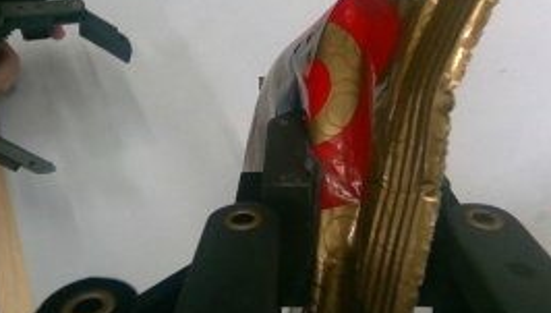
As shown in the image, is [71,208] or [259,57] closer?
[71,208]

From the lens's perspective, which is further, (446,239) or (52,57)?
(52,57)

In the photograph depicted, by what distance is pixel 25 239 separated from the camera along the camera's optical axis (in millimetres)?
327

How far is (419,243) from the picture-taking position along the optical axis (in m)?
0.069

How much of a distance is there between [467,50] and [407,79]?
0.010 metres

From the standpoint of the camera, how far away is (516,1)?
363mm

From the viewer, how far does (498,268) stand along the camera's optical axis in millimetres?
63

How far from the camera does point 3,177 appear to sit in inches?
13.83

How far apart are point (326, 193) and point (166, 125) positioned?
29.0cm

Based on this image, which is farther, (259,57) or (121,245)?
(259,57)

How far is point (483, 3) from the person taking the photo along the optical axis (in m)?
0.066

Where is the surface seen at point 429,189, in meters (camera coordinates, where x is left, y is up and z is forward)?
(-0.024, -0.005, 0.068)

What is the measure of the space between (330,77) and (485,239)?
3.8 cm

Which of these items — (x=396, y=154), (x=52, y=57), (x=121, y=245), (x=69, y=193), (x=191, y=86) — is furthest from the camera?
(x=52, y=57)

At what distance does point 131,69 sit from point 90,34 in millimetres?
76

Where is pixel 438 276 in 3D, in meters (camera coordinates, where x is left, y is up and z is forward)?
(-0.027, -0.020, 0.075)

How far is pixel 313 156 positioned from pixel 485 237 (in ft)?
0.103

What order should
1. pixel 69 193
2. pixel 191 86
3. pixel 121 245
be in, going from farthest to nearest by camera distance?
1. pixel 191 86
2. pixel 69 193
3. pixel 121 245

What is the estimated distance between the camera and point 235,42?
0.382 m

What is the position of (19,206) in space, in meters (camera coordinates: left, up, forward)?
(0.187, -0.036, 0.339)

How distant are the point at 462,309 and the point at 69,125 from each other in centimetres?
35.8

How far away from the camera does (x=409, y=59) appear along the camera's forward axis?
74mm

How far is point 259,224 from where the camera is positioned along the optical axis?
75 mm
